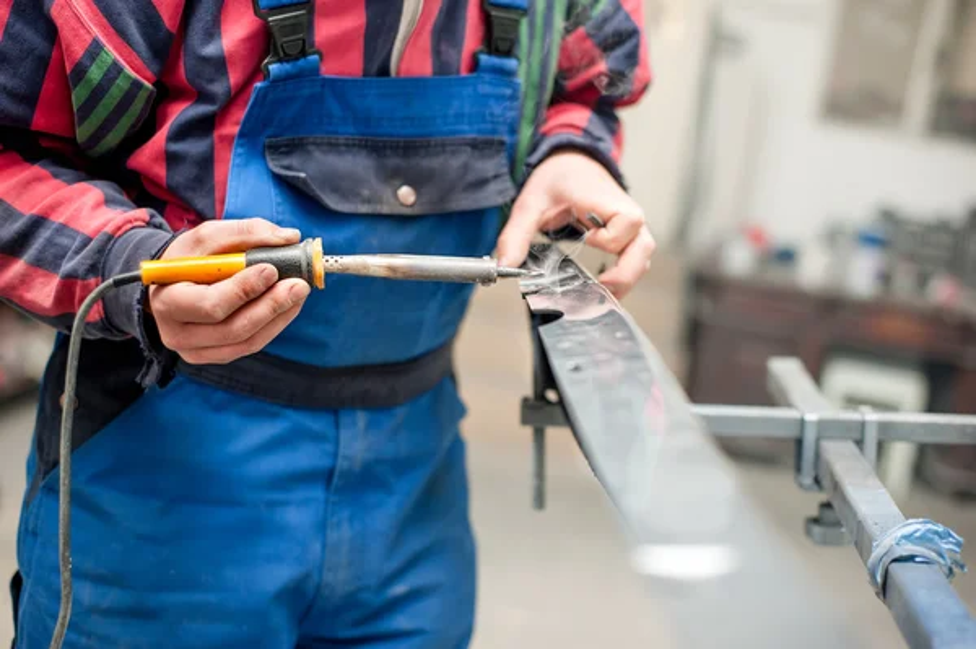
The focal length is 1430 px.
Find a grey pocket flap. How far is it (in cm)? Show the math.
Position in the image: (396, 173)
Opposite edges: (269, 166), (509, 179)
Size in the image = √((509 - 269)² + (179 - 166)²) = 240 px
Physical size ≈ 19.6 cm
Depth = focal length × physical size / size in the image = 1430 × 19.6 / 240 = 116.8 cm
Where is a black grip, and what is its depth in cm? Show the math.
Position in the image: (285, 261)
Opposite edges: (246, 254), (311, 265)
Size in the image = √((311 - 246)² + (265 - 254)²) = 66 px
Physical size ≈ 4.7 cm
Depth = focal length × physical size / size in the image = 1430 × 4.7 / 66 = 101.8 cm
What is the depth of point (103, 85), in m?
1.069
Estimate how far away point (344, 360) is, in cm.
120.4
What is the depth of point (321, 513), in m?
1.210
